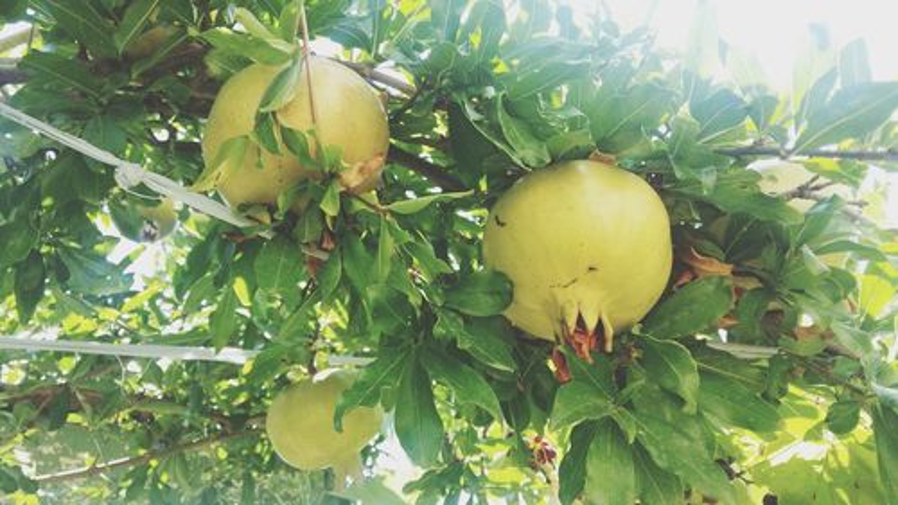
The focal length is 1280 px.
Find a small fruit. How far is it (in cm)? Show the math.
Location: (581, 252)
Endpoints: (564, 162), (588, 358)
Apparent span = √((588 - 564)² + (358 - 162)²) = 197 px
True span ≈ 8.3 cm
Depth = focal length × true span / apparent span = 1280 × 8.3 / 197 = 53.9 cm
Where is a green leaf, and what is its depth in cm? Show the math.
Location: (417, 417)
Endpoints: (412, 362), (424, 466)
Apparent span = √((424 - 412)² + (466 - 362)²) = 105 px
True span ≈ 4.8 cm
Depth = focal length × true span / apparent span = 1280 × 4.8 / 105 = 58.5 cm
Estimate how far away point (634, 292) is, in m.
0.546
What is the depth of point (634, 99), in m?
0.547
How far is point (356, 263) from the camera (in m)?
0.551
